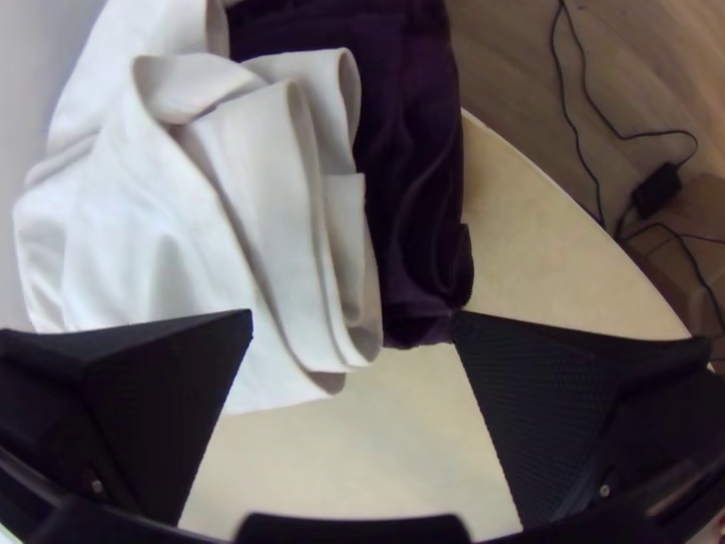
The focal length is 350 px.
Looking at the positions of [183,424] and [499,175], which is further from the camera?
[499,175]

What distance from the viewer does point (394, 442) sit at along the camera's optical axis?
9.63 inches

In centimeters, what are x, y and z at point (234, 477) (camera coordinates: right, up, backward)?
(-15.5, -26.0, -35.4)

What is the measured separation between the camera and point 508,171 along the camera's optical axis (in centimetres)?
14.9

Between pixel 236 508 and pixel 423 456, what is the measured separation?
14.14 inches

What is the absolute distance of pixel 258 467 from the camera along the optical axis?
32.3 cm

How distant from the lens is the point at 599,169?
0.786 meters

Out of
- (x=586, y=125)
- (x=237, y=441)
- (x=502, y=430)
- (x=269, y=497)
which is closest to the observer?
(x=502, y=430)

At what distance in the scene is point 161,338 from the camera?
0.060 metres

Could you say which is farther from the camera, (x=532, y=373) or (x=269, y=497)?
(x=269, y=497)

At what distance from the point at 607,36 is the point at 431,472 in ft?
3.620

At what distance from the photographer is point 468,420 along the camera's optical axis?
8.56 inches

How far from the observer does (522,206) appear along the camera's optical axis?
154 millimetres

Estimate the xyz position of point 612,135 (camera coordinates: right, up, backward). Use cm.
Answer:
(71.9, 36.1, -73.6)

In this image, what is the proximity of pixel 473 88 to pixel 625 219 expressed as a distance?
23.81 inches

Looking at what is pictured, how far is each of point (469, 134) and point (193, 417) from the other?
0.155m

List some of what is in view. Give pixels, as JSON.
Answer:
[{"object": "dark cloth", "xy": [411, 170]}, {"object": "white cloth", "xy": [144, 232]}]

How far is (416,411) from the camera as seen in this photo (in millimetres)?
225
